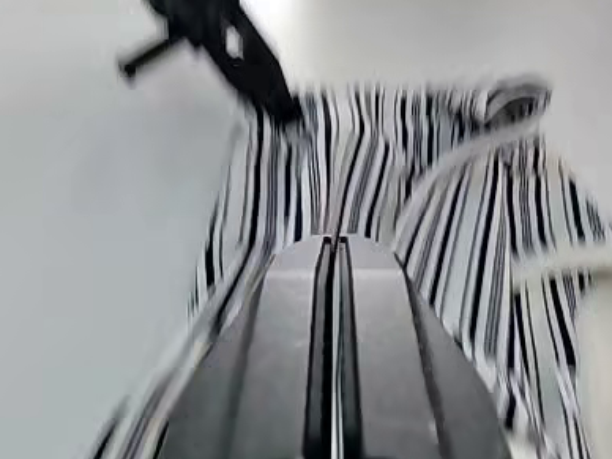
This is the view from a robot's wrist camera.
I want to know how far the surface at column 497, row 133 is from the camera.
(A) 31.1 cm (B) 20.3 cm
A
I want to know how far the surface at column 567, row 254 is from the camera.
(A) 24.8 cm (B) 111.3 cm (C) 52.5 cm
A
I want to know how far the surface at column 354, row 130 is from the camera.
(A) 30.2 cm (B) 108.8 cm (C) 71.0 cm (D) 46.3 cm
A
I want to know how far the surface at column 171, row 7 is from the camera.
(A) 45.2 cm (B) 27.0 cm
B
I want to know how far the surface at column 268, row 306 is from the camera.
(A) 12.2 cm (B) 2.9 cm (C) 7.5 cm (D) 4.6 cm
C
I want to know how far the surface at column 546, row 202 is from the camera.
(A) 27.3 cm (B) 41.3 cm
A
